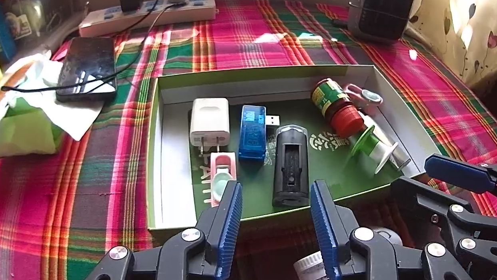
Seen from the camera, the phone lies at a depth of 24 centimetres.
The width across the blue USB meter works out to 2 centimetres.
From the lens, the blue USB meter is about 22 centimetres away.
The blue USB meter at column 253, row 116 and the phone at column 89, row 60 are 23 centimetres apart.
